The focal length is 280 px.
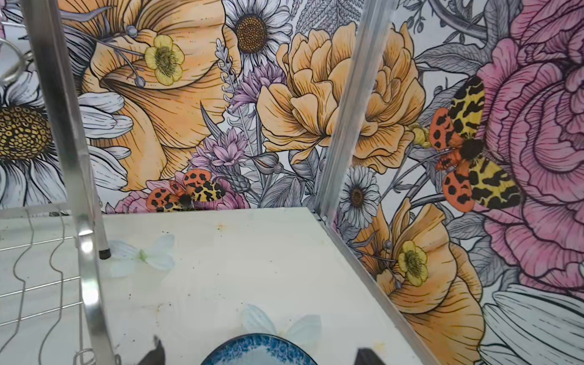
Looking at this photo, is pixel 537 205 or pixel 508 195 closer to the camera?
pixel 537 205

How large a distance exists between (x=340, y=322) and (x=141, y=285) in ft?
0.901

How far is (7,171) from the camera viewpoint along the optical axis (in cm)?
40.2

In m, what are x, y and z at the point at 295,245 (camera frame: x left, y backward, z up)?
(-0.003, -0.501, -0.108)

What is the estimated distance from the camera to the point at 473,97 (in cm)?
38.5

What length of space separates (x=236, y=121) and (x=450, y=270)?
0.403 m

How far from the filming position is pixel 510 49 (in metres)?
0.351

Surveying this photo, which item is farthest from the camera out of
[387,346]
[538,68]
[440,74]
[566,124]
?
[440,74]

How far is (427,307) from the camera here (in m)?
0.434

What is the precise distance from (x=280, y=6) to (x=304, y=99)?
0.489 feet

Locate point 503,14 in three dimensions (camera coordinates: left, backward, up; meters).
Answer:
(-0.232, -0.359, 0.173)

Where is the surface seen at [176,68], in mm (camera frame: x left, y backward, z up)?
(187, -444, 169)

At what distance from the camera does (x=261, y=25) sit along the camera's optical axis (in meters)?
0.470

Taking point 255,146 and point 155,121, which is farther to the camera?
point 255,146

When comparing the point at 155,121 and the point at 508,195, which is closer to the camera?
the point at 508,195

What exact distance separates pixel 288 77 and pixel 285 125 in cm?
8.2

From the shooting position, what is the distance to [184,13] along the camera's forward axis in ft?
1.382

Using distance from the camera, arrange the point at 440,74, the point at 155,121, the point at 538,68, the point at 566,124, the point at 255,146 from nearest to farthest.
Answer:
the point at 566,124
the point at 538,68
the point at 440,74
the point at 155,121
the point at 255,146

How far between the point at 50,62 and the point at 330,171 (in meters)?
0.527

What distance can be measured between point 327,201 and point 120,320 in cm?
46.5

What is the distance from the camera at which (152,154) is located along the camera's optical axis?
482mm

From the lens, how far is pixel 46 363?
0.245m

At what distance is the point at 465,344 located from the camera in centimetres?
38.2
